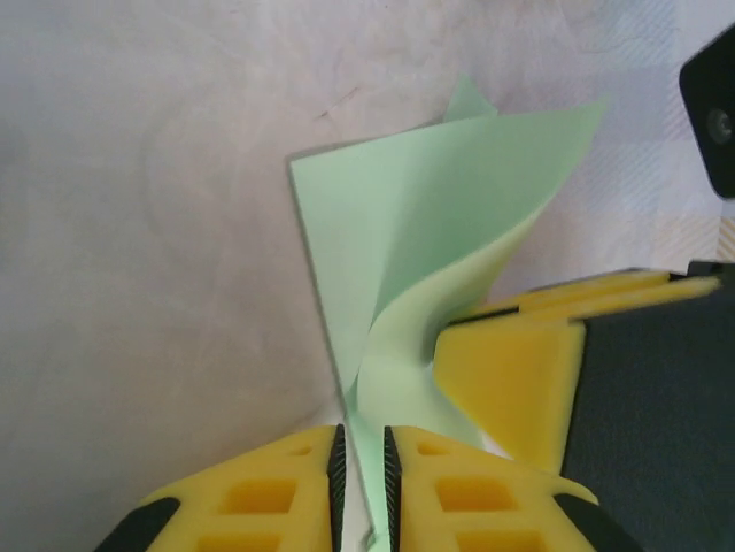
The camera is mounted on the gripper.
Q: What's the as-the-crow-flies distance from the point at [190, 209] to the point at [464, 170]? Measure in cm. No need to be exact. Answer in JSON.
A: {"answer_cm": 8}
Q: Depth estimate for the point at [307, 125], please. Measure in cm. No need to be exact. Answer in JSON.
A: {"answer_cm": 9}
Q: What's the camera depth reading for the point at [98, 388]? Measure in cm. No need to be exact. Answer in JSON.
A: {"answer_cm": 7}
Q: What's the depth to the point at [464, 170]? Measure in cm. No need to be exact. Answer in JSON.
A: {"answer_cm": 13}
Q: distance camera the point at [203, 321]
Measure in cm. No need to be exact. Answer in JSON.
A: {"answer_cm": 8}
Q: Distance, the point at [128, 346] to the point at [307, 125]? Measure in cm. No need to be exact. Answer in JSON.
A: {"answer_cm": 5}
